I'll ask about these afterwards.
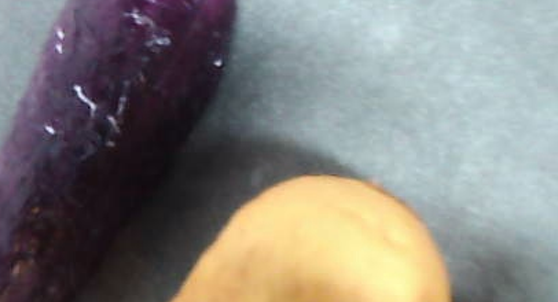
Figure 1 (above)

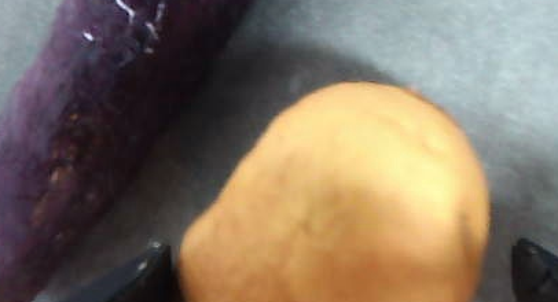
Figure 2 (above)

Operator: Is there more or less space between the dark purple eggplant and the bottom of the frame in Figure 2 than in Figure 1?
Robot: more
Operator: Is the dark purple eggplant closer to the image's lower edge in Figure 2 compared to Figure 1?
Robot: no
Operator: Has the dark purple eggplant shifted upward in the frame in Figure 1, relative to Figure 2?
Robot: no
